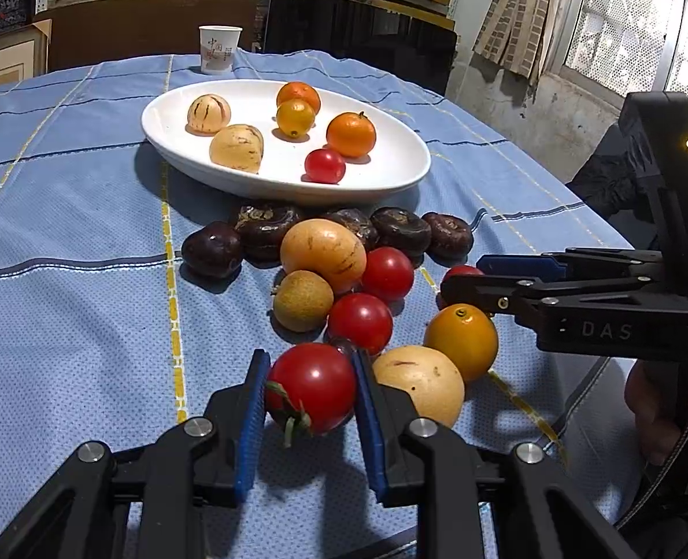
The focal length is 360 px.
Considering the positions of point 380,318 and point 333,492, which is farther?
point 380,318

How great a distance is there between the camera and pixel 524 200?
1.246 ft

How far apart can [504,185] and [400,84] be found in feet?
1.287

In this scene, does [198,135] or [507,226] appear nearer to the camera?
[198,135]

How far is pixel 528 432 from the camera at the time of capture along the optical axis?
0.494ft

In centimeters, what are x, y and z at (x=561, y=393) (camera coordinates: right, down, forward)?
(12.9, 6.6, 17.4)

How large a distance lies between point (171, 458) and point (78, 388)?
3.64 inches

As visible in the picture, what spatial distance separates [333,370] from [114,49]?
4.749 feet

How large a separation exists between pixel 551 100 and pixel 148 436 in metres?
1.770

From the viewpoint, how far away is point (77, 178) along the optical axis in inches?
8.47

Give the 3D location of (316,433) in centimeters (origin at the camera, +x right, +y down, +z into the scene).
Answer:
(-0.8, 4.7, 10.1)

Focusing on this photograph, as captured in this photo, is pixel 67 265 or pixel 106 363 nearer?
pixel 106 363

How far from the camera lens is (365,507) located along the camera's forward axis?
0.114 metres

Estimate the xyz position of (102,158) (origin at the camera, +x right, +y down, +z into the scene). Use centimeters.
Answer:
(-20.7, -10.5, 24.2)

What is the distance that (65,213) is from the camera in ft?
0.606

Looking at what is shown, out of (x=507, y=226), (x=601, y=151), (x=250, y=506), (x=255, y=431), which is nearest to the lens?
(x=255, y=431)

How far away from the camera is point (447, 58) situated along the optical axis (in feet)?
5.131

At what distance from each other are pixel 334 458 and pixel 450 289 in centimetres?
11.1

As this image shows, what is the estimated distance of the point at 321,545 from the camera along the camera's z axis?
0.099 metres

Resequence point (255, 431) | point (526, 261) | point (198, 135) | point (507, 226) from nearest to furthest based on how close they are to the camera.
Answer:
point (255, 431) < point (526, 261) < point (198, 135) < point (507, 226)

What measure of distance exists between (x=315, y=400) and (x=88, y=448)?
0.063 meters

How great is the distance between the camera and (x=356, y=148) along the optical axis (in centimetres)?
30.5

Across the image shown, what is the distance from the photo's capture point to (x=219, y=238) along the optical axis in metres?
0.172
